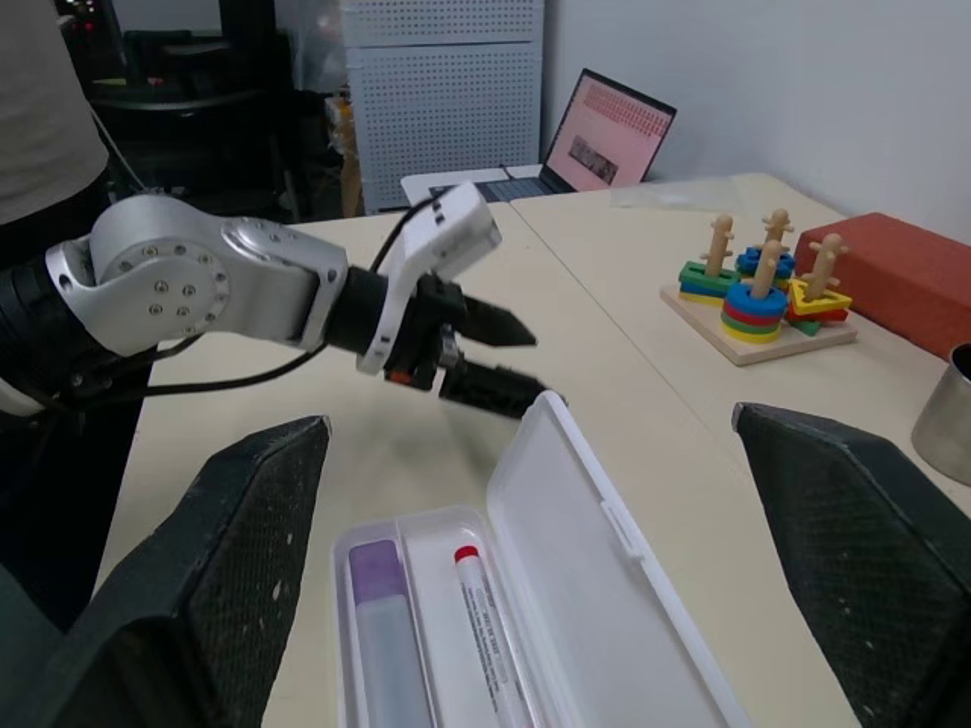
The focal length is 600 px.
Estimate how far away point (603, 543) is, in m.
0.253
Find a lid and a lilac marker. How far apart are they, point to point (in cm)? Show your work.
Lid: pixel (568, 590), depth ≈ 27.7 cm
Lilac marker: pixel (396, 693), depth ≈ 28.8 cm
Gap across the image ≈ 9.8 cm
Depth gap = 28.8 - 27.7 = 1.1 cm
Distance = √(gap across the image² + depth gap²) = √(9.8² + 1.1²) = 9.9 cm
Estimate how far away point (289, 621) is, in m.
0.084
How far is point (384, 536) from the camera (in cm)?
36.1
